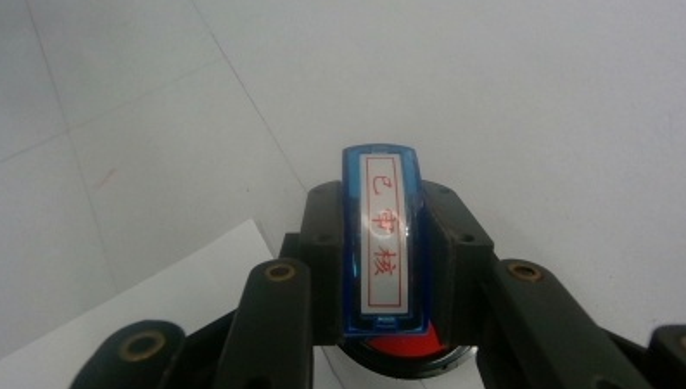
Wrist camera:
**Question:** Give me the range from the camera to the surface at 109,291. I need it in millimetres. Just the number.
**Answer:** 162

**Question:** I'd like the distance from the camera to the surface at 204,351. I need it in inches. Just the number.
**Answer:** 2.5

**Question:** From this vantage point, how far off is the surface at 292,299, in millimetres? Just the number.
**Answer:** 62

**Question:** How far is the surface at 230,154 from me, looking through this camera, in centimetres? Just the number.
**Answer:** 18.6

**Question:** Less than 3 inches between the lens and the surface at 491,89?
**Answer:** no

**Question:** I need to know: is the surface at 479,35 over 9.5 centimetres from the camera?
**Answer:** yes

